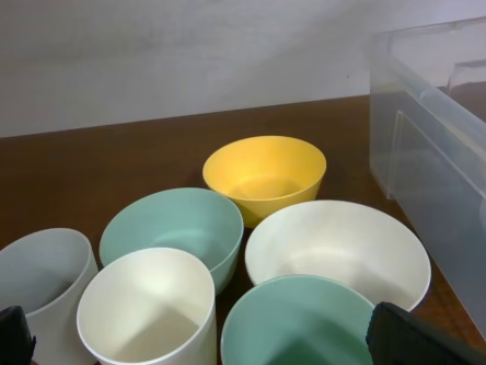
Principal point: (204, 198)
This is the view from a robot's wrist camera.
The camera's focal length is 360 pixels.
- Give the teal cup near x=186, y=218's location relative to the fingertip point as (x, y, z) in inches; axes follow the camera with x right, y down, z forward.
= (-0.6, -0.6, 9.9)
